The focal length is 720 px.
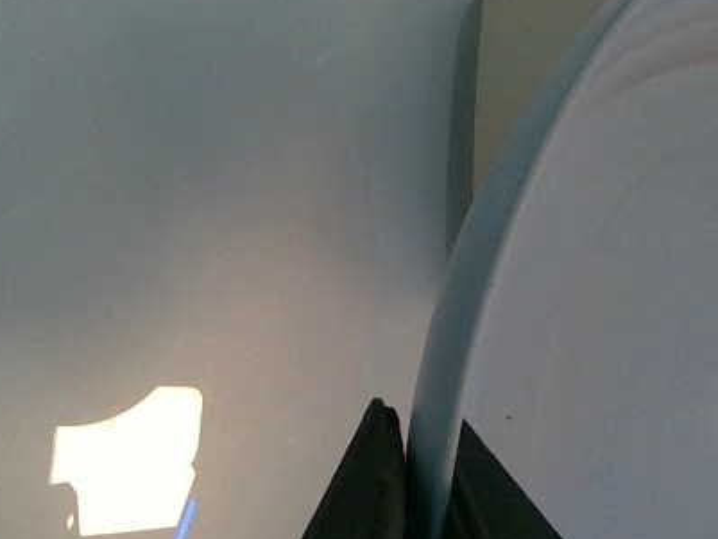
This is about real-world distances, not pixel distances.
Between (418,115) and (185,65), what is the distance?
0.487ft

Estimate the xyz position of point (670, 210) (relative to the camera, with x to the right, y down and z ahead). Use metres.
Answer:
(0.061, -0.012, 0.141)

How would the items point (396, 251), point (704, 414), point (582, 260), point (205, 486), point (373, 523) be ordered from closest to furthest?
point (373, 523)
point (582, 260)
point (704, 414)
point (205, 486)
point (396, 251)

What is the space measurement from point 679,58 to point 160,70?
0.921 feet

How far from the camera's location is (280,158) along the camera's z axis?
1.287 feet

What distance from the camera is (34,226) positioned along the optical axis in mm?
318

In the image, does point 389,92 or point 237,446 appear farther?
point 389,92

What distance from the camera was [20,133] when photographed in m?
0.32

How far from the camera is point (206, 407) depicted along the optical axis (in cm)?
35.8

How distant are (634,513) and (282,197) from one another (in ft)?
0.93

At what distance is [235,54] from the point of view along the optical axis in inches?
15.00

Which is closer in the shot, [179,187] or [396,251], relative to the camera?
[179,187]

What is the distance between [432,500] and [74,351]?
0.920ft

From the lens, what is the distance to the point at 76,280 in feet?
1.07

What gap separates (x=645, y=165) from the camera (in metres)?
0.14

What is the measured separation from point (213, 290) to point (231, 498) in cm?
10.7

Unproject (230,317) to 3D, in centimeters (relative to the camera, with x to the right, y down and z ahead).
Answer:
(-6.7, 2.5, 36.9)

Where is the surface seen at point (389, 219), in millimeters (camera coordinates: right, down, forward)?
(18, -30, 429)

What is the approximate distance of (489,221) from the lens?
8.7 centimetres

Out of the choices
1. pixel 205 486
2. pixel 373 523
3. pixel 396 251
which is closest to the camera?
pixel 373 523

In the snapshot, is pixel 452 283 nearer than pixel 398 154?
Yes

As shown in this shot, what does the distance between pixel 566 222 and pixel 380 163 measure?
0.31 metres

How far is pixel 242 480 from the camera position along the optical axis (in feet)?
1.20
